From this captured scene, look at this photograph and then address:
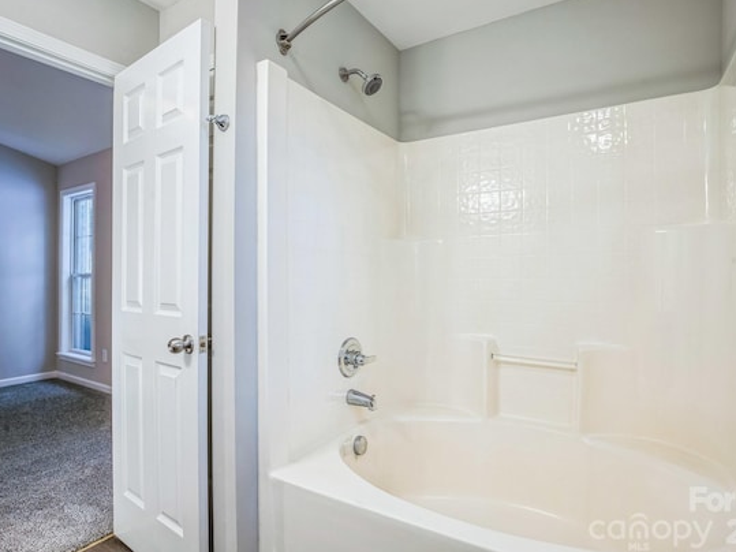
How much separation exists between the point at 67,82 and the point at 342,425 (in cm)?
319

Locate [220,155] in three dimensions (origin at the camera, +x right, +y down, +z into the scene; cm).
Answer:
(-52, -43, 144)

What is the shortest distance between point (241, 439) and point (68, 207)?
471 cm

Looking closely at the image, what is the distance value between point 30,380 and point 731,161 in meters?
6.28

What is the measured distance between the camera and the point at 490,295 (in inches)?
76.0

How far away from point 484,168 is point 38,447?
11.1 feet

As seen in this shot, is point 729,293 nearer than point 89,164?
Yes

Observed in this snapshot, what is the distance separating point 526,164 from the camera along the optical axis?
1.84 m

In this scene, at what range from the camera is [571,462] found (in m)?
1.63

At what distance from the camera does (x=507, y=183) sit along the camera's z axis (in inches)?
74.5

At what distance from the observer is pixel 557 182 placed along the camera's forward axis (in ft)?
5.79

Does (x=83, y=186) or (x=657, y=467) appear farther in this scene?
(x=83, y=186)

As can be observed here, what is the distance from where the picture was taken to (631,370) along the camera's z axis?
159 centimetres

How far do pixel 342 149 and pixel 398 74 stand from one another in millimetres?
785

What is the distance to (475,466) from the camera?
1822 mm

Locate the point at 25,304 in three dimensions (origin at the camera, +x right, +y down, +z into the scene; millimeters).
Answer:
(-3821, 313, 4652)

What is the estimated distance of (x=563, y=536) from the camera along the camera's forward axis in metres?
1.57

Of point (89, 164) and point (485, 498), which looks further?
point (89, 164)

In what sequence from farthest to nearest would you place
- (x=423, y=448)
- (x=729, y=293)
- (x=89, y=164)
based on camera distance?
(x=89, y=164) > (x=423, y=448) > (x=729, y=293)

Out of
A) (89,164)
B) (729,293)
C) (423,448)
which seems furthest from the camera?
(89,164)

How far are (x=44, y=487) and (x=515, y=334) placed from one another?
2655mm

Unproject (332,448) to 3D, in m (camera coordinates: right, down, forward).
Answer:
(-0.14, 0.69, 1.58)

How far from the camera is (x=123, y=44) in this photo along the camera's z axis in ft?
5.62
